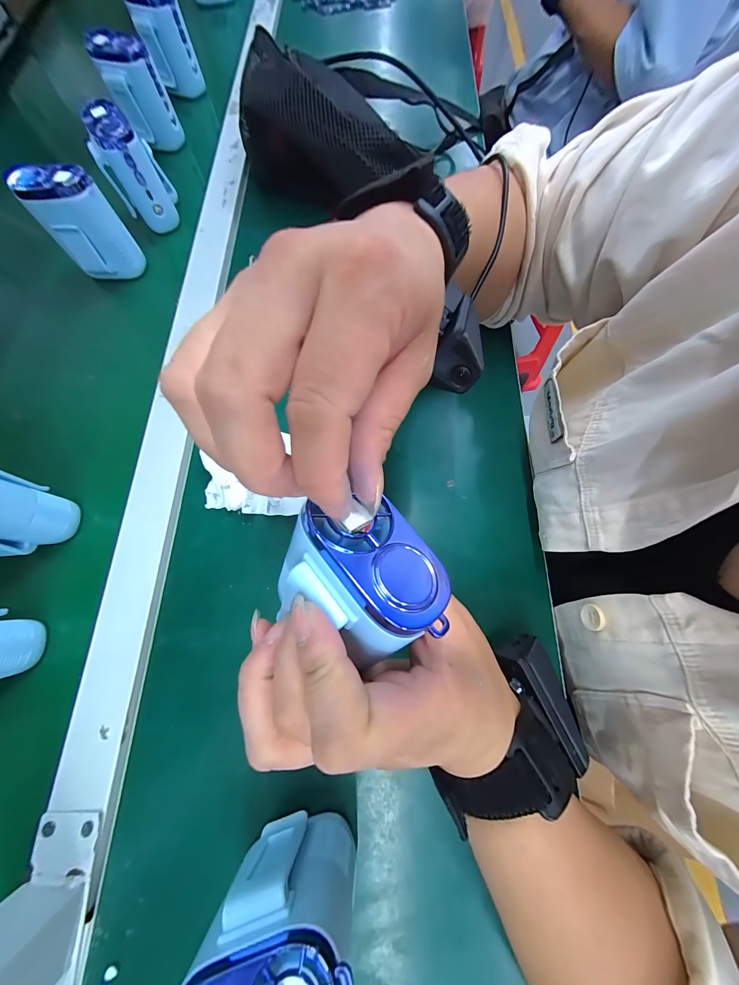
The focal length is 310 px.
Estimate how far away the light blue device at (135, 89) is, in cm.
38.1
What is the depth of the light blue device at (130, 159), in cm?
34.4
